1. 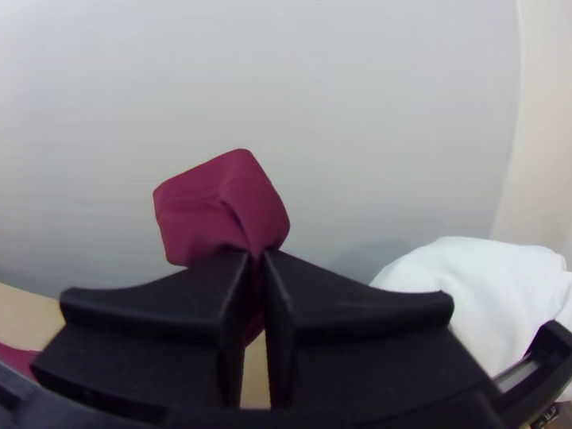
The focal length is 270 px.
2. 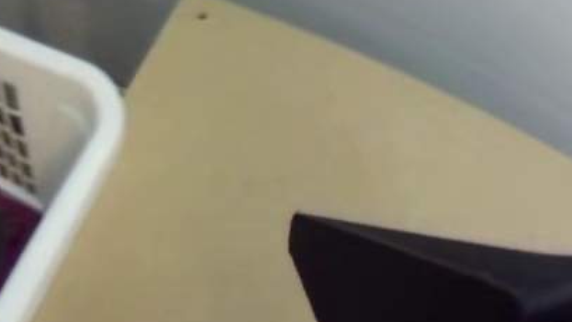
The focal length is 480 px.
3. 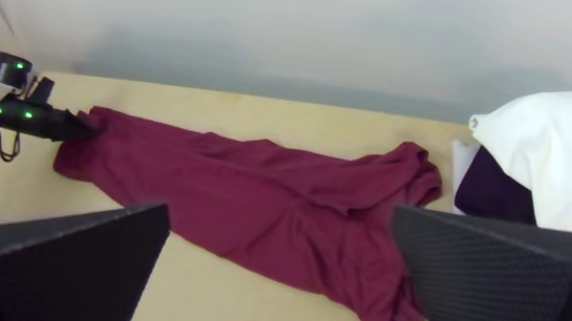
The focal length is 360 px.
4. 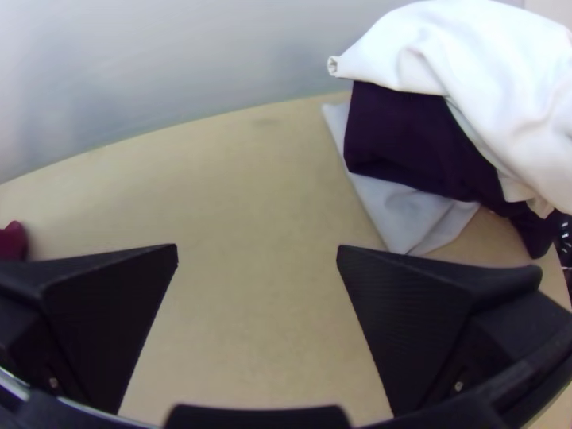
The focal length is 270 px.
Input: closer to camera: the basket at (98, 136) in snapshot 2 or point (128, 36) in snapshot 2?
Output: basket at (98, 136) in snapshot 2
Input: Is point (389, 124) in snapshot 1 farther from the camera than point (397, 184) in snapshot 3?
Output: Nope
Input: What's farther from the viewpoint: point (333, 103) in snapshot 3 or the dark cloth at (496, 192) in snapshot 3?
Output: point (333, 103) in snapshot 3
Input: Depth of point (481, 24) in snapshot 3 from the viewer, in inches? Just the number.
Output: 19.7
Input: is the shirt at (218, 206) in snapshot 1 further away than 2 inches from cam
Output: Yep
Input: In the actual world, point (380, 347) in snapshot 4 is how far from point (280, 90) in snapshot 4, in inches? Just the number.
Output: 19.3
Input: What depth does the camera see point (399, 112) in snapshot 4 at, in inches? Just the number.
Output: 7.8
